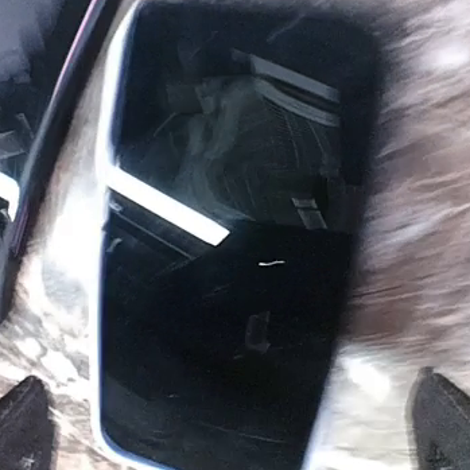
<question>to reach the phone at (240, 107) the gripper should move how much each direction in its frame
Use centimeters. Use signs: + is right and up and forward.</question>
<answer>+0.1, +5.0, +5.6</answer>
